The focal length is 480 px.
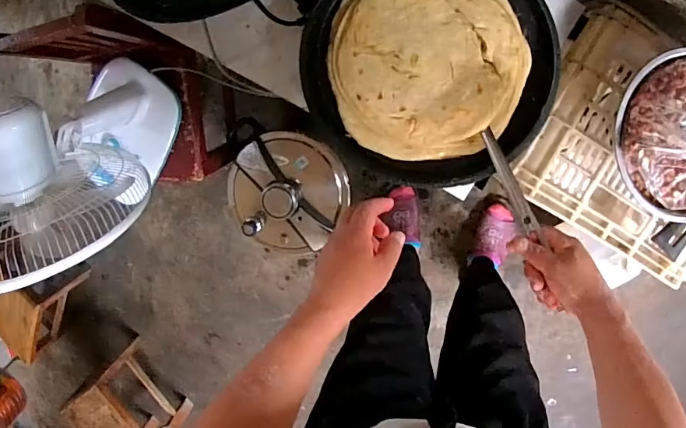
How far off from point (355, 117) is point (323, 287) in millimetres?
243

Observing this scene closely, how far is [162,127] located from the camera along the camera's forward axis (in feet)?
2.88

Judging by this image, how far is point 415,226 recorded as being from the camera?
1133 millimetres

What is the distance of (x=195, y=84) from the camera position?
89.4 cm

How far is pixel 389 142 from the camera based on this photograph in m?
0.59

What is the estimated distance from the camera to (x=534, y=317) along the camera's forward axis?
1.26m

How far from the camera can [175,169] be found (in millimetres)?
965

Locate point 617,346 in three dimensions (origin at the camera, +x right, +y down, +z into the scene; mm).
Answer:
(271, 135, 406)

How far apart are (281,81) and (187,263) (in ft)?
2.75

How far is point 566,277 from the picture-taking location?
0.46m

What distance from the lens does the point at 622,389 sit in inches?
15.04

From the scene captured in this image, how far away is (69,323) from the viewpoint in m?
1.47

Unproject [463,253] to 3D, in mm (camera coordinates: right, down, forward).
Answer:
(302, 99, 1169)

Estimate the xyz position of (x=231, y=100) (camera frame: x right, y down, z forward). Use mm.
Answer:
(-270, -267, 1090)

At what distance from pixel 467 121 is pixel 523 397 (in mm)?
439
